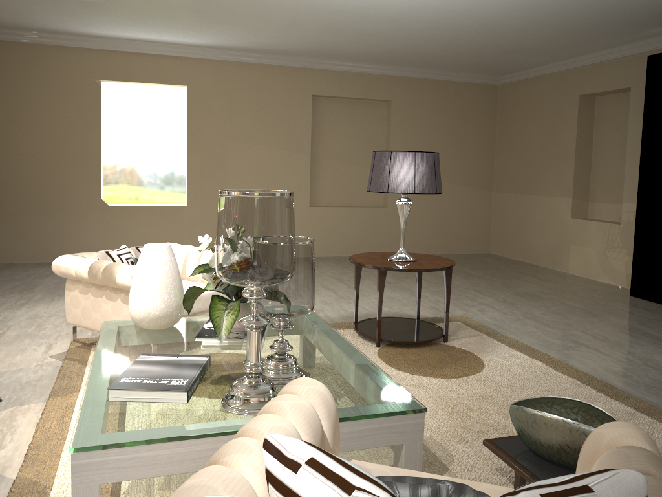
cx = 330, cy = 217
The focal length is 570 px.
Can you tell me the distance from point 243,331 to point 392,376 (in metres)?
0.90

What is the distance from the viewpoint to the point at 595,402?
8.82 ft

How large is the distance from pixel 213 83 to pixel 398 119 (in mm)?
2312

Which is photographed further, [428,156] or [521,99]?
[521,99]

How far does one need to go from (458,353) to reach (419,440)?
1.60m

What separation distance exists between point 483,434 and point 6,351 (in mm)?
2602

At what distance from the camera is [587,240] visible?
6065mm

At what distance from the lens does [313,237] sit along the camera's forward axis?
6970 millimetres

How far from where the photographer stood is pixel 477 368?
312 centimetres

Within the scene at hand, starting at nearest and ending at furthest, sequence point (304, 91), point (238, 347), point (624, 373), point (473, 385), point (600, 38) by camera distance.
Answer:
point (238, 347) < point (473, 385) < point (624, 373) < point (600, 38) < point (304, 91)

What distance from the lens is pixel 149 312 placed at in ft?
8.36

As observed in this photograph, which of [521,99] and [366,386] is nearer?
[366,386]

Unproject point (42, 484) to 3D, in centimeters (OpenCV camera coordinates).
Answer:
(-94, 87, 187)

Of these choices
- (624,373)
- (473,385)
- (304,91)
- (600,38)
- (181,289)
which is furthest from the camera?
(304,91)

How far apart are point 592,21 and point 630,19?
28 cm

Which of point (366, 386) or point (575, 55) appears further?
point (575, 55)

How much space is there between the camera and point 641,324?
4205mm

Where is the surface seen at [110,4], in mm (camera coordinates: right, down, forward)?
(-1819, -1763, 4731)

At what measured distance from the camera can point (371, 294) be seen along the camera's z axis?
4.94 m

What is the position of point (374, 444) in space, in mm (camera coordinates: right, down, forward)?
(137, 714, 1802)

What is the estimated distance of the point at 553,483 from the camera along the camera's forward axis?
901 mm

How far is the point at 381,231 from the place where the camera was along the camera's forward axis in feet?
23.8

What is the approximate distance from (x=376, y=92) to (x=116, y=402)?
193 inches
